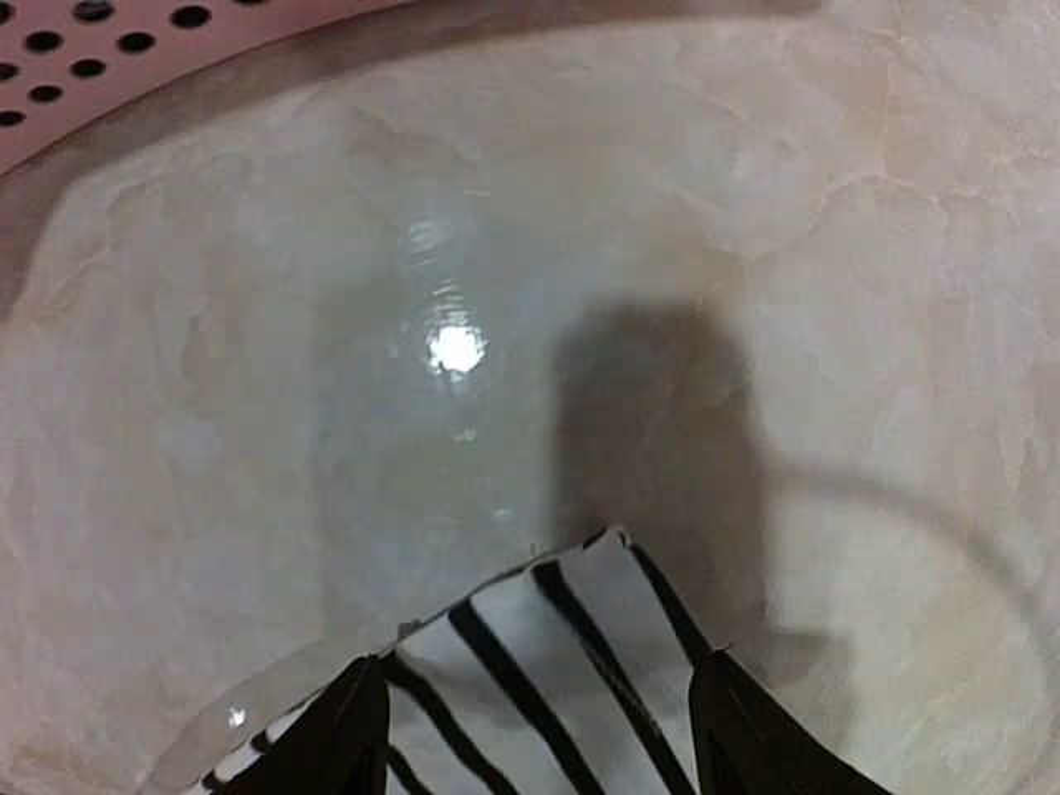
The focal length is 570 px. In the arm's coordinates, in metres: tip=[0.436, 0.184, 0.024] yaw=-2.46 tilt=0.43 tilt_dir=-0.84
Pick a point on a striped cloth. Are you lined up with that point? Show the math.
Striped cloth: at (547, 686)
Spot straight below the gripper: (540, 653)
Offset right in the image ≈ 0.001 m
Offset up in the image ≈ -0.008 m
Image right, in the arm's axes = (cos(yaw), sin(yaw)) = (cos(-2.46), sin(-2.46)) = (-0.777, -0.630)
Image up, in the arm's axes = (-sin(yaw), cos(yaw)) = (0.630, -0.777)
Move = offset right * image right + offset up * image up = 0.001 * (-0.777, -0.630) + (-0.008) * (0.630, -0.777) = (-0.006, 0.006) m
Goal = tip + move = (0.436, 0.184) + (-0.006, 0.006) = (0.430, 0.190) m
Length of the move = sqrt((-0.006)^2 + 0.006^2) = 0.008 m
Lined up (within 0.02 m)? 0.008 < 0.02, so yes
